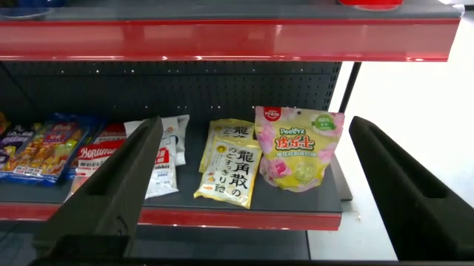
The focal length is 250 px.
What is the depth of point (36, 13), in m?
0.256
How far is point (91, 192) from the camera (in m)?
0.078
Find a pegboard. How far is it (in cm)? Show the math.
Position in the image: (122, 91)
Edge pixels: (24, 91), (332, 91)
Size in pixels = 332 - 24 = 308 px
Physical size ≈ 88.4 cm
Depth = focal length * physical size / size in pixels = 250 * 88.4 / 308 = 71.8 cm
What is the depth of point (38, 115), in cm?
77.5
